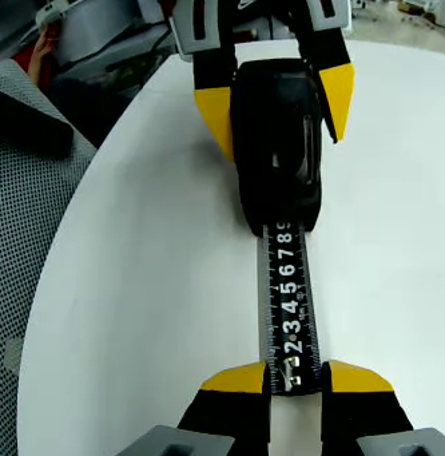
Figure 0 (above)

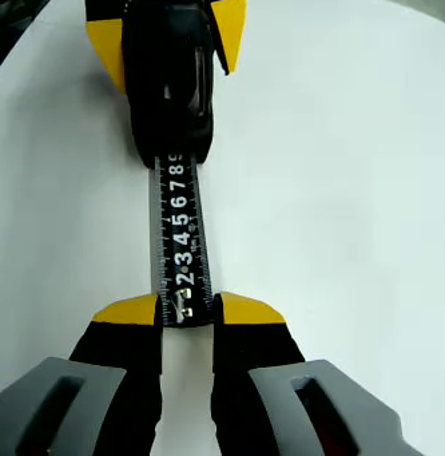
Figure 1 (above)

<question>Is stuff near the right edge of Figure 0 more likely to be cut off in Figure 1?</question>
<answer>no</answer>
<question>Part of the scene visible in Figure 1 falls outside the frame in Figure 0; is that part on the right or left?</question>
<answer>right</answer>
